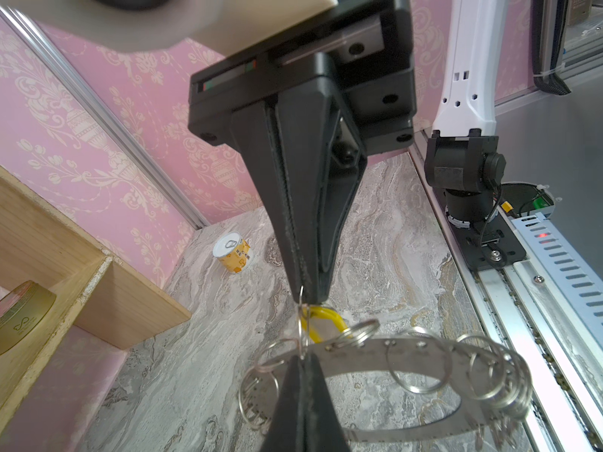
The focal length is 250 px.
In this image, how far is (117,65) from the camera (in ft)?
2.059

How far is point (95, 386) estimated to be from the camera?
55.4cm

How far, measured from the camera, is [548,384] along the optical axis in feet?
0.841

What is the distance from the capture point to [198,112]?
115 mm

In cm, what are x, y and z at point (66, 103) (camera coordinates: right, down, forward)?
(-58.5, -28.5, 63.4)

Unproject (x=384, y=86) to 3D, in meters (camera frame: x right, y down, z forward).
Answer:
(0.036, -0.056, 0.107)

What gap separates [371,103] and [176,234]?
2.811ft

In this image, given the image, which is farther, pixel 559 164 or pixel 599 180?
pixel 559 164

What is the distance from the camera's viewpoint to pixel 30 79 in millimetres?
576

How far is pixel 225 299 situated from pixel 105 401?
0.299 meters

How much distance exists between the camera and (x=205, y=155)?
764 millimetres

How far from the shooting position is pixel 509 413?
10.3 cm

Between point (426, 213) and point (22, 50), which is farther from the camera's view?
point (22, 50)

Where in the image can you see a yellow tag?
(324, 316)

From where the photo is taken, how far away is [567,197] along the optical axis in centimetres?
36.6

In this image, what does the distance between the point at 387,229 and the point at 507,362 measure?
39.9 centimetres

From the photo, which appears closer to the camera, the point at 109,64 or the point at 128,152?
the point at 109,64

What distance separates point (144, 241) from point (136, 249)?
33mm
